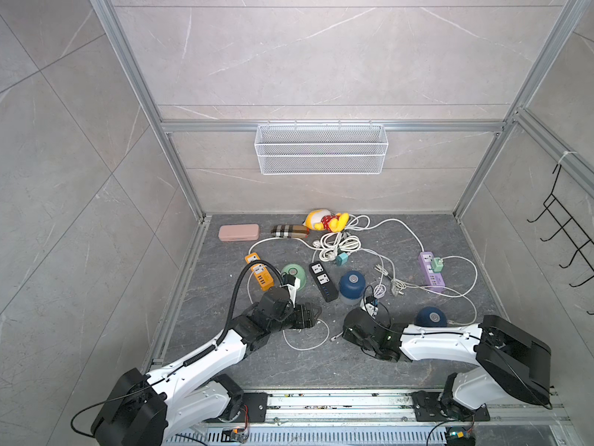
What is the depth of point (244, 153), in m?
1.03
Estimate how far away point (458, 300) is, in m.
0.96
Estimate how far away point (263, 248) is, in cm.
111.4
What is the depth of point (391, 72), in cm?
81.8
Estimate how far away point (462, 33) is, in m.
0.75
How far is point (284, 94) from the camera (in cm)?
87.3
